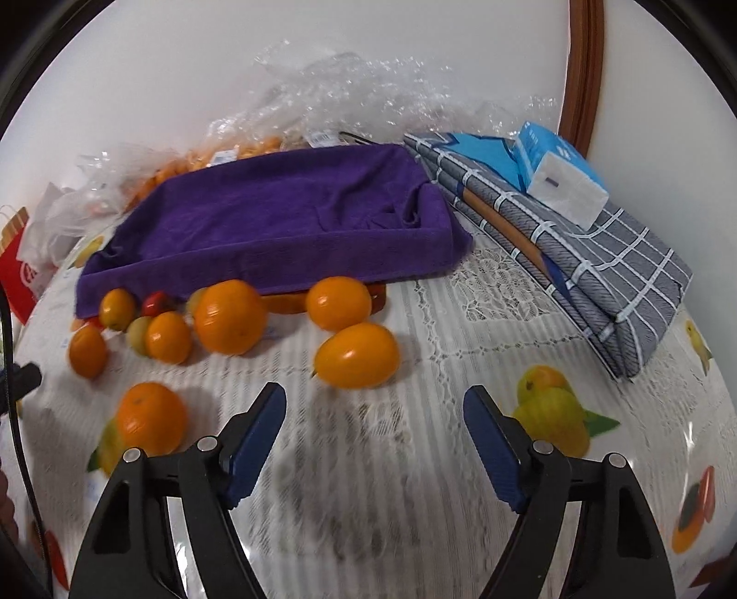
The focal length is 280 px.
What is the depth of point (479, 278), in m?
0.194
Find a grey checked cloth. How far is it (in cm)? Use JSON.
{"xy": [594, 288], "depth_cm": 14.1}
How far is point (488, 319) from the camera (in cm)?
17.0
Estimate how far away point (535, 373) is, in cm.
14.3
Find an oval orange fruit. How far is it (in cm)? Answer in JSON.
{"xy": [339, 302], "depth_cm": 15.1}
